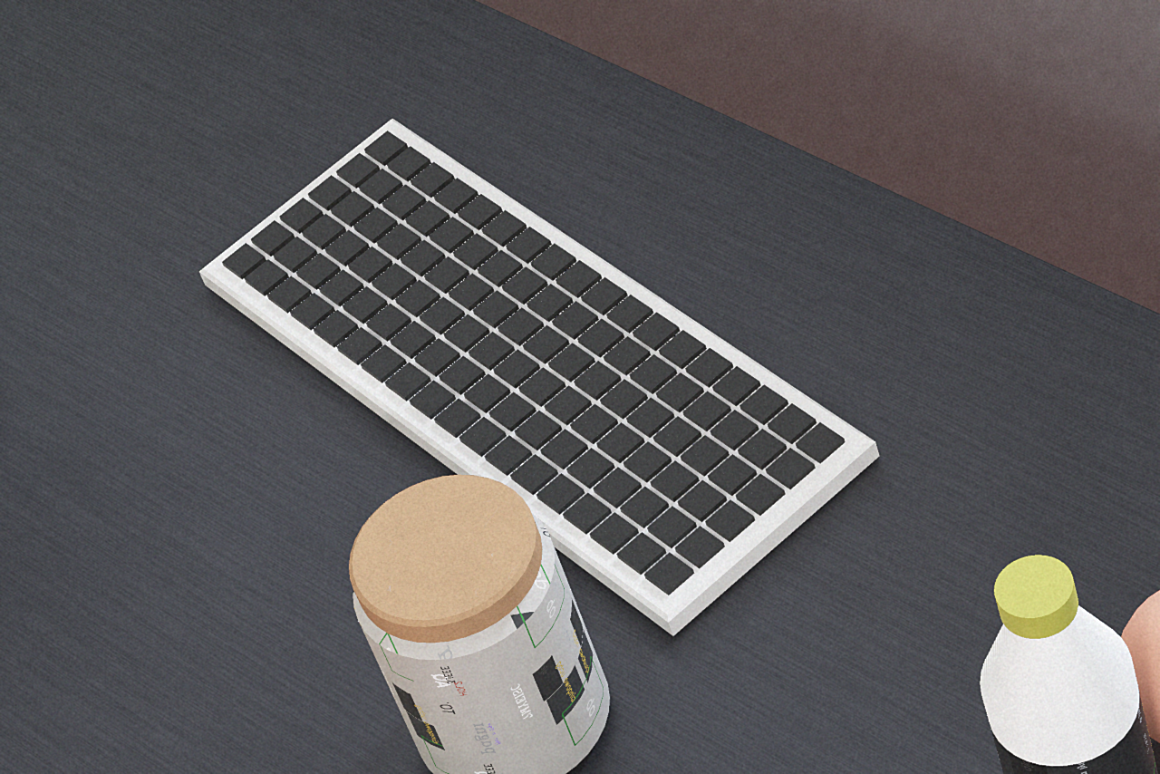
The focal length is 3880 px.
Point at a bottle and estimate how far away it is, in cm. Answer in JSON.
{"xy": [1060, 682], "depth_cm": 147.2}
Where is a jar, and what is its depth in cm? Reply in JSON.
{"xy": [478, 630], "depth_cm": 160.7}
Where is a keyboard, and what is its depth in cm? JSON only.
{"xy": [541, 372], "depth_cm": 183.0}
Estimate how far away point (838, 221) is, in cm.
187.2
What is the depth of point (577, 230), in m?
1.911
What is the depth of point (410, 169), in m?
1.944
